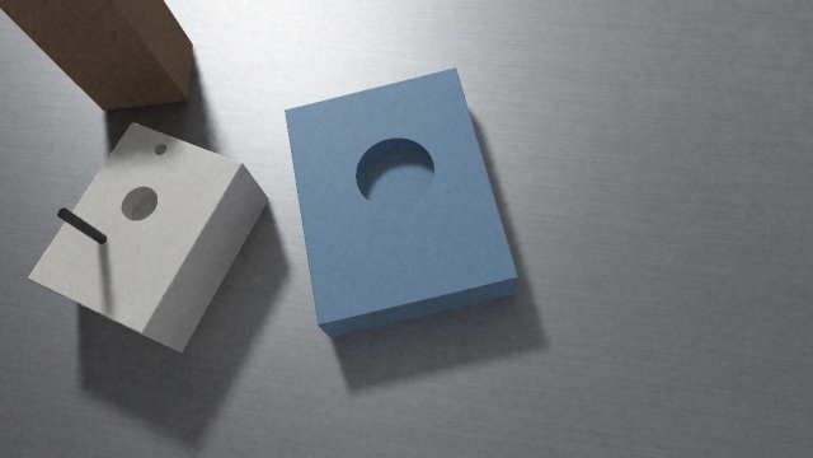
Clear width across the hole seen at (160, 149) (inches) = 0.2
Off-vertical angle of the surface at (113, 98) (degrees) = 0
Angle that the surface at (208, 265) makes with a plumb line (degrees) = 0
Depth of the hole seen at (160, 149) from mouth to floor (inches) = 0.2
